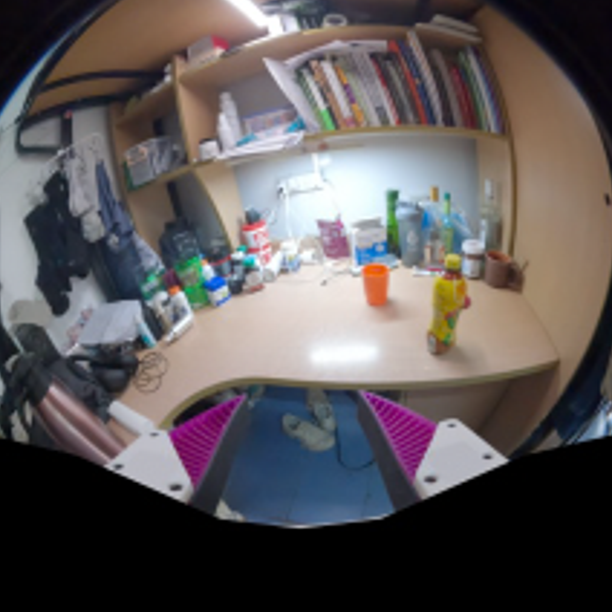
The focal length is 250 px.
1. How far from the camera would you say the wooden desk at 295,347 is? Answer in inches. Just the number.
23.1
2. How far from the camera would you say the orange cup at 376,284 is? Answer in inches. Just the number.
24.9
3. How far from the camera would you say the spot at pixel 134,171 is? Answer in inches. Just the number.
26.7
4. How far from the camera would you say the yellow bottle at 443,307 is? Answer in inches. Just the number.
16.3
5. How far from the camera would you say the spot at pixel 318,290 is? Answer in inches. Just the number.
31.4
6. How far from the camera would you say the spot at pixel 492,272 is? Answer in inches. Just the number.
23.8
